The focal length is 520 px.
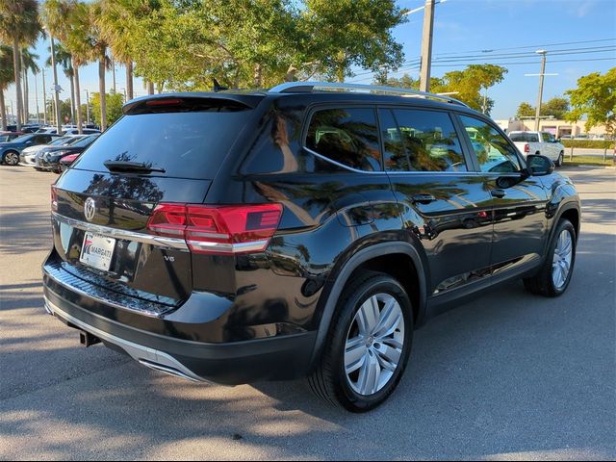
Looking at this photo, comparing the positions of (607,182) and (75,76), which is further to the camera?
(75,76)

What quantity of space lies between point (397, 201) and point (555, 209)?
2622mm

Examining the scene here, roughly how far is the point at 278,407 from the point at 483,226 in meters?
1.99

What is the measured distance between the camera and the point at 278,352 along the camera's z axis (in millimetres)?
2506

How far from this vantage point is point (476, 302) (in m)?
5.16

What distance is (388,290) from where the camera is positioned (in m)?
3.05

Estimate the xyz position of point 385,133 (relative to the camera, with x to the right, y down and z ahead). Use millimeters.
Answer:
(497, -627, 3309)

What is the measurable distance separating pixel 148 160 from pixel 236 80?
43.8 feet

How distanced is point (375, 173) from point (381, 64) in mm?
14259

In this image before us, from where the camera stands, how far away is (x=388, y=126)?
3.34 metres

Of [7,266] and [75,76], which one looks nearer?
[7,266]

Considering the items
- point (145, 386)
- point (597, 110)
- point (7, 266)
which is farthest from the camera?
point (597, 110)

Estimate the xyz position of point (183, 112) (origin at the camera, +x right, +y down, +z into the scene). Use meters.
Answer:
(-0.71, -0.68, 2.94)

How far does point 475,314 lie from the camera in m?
4.82

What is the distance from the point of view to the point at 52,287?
9.93ft

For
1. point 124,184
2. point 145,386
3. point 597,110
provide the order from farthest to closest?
point 597,110 → point 145,386 → point 124,184

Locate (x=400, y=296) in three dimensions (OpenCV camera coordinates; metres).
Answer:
(0.57, 0.40, 3.16)

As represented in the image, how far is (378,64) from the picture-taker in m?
16.3

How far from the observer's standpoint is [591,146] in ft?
197

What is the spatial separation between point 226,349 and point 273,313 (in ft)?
0.90

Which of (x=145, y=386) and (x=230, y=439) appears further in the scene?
(x=145, y=386)

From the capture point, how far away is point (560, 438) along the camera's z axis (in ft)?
9.27

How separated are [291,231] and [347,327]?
69 cm
